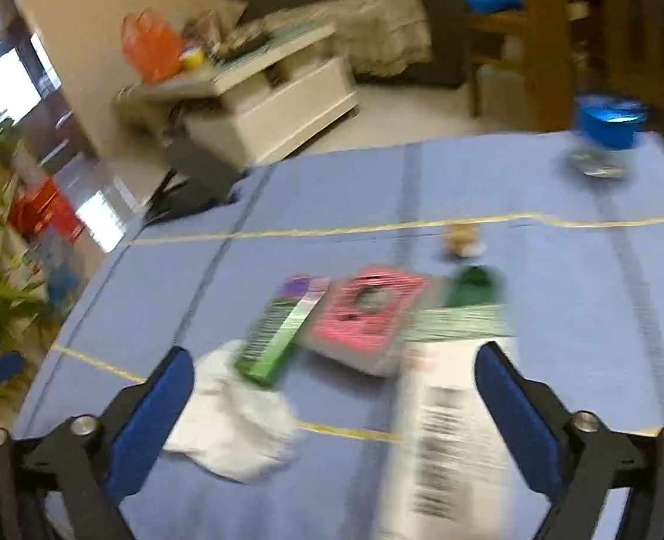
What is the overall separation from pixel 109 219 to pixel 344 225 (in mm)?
1844

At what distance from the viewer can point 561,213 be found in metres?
0.229

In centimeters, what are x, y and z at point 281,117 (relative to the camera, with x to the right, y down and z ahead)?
(-19.2, -57.2, 127.8)

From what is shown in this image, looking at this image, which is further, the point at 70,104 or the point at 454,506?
the point at 70,104

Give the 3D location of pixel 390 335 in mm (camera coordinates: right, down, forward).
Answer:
(30, 34, 186)

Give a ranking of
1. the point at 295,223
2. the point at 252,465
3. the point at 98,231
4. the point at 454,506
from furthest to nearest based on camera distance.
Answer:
the point at 98,231
the point at 295,223
the point at 252,465
the point at 454,506

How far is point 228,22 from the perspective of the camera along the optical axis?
2664mm

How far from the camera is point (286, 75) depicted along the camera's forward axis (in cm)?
128.1

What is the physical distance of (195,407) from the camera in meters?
0.205

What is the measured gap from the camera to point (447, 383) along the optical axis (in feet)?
0.502

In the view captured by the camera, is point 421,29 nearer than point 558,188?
No

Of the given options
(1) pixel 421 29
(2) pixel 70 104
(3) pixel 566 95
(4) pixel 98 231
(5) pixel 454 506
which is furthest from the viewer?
(2) pixel 70 104

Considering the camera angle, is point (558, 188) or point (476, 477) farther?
point (558, 188)

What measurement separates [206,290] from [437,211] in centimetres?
19.8

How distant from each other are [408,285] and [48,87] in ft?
12.266

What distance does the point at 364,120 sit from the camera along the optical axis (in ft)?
4.691

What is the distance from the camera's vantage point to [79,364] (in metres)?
0.281

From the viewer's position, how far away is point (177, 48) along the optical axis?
4.761ft

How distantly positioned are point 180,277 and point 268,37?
1.250 m

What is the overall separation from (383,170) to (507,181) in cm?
11.5

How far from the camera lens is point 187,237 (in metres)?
0.363

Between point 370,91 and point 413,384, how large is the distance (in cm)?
173.6

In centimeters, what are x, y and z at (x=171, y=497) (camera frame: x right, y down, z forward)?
(-9.7, 14.1, 17.5)
